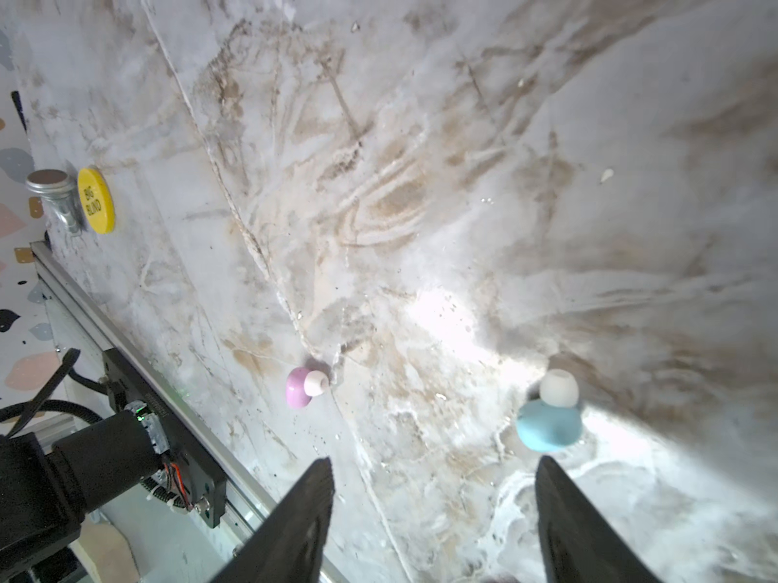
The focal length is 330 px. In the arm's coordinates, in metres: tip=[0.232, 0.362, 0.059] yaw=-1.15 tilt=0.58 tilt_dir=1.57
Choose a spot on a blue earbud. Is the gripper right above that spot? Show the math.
Blue earbud: pixel (549, 428)
Spot straight below the gripper: (490, 403)
Error right in the picture ≈ 0.024 m
Error up in the picture ≈ 0.002 m
Picture right, in the arm's axes = (cos(yaw), sin(yaw)) = (cos(-1.15), sin(-1.15)) = (0.408, -0.913)
Picture up, in the arm's axes = (-sin(yaw), cos(yaw)) = (0.913, 0.408)
Move = error right · picture right + error up · picture up = 0.024 · (0.408, -0.913) + 0.002 · (0.913, 0.408) = (0.012, -0.021) m
New position = tip + move = (0.232, 0.362) + (0.012, -0.021) = (0.244, 0.341) m
Distance to move = √(0.012² + (-0.021)²) = 0.024 m
Lined up (within 0.02 m)? 0.024 ≥ 0.02, so no
